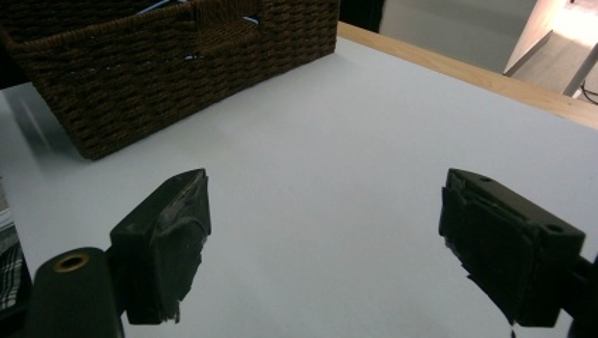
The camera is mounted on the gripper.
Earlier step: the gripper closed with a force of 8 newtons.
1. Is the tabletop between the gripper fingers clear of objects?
Yes, there is nothing lying on the tabletop between the fingers.
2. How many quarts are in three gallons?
There are 12 quarts in three gallons.
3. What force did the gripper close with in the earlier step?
It closed with a force of 8 newtons.
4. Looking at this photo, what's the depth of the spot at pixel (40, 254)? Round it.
10 inches from the camera.
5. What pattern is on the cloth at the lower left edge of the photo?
It has a dark plaid pattern with light lines.
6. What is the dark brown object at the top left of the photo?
It is a basket.
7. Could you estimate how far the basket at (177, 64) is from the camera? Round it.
Its depth is about 13 inches.
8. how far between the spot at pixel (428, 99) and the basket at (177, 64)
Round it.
Roughly 12 inches in a straight line.
